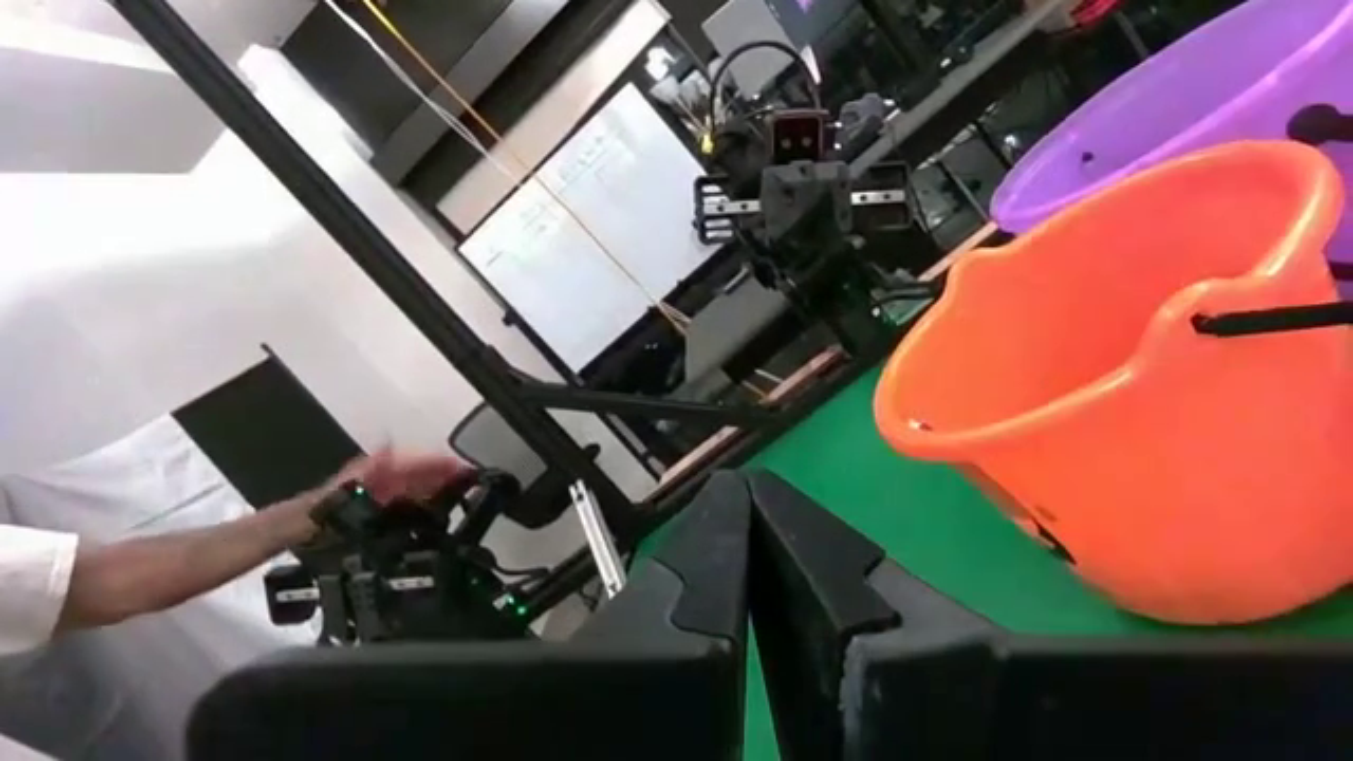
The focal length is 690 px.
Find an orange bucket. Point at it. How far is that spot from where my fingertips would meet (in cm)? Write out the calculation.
Where the fingertips would meet: at (755, 502), depth ≈ 10.9 cm
Orange bucket: at (1148, 436), depth ≈ 20.0 cm
Forward = object depth - fingertip depth = 20.0 - 10.9 = 9.1 cm
Right of the fingertips ≈ 12.4 cm
Down from the fingertips ≈ -0.3 cm
Straight-line distance = sqrt(forward^2 + right^2 + down^2) = sqrt(9.1^2 + 12.4^2 + (-0.3)^2) = 15.4 cm
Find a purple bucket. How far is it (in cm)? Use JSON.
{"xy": [1210, 91], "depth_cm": 39.6}
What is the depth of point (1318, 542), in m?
0.222
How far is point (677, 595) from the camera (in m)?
0.066
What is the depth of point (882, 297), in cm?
84.8
